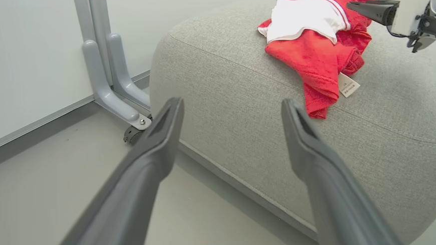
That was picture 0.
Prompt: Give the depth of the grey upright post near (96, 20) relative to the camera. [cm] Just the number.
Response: 60.2

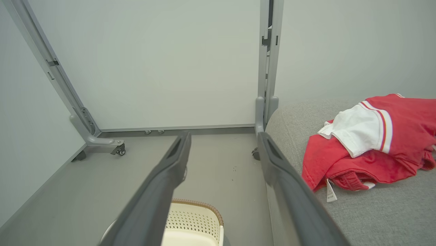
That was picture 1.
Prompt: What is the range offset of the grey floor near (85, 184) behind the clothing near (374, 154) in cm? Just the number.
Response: 51.2

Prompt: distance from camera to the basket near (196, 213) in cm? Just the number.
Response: 50.5

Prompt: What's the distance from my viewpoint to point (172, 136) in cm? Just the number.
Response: 102.1

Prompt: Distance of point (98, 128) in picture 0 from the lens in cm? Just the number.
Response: 71.2

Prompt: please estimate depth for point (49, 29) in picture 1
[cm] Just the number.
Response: 70.6

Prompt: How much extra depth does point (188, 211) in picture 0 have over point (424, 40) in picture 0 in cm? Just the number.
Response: 28.0

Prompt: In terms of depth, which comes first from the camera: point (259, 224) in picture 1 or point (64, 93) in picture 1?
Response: point (259, 224) in picture 1

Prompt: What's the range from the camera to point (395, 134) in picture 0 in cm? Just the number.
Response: 30.8

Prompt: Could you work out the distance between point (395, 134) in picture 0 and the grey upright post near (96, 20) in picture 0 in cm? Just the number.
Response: 67.0

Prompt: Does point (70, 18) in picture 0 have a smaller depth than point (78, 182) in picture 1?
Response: Yes

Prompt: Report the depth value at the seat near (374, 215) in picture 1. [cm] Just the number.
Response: 22.4

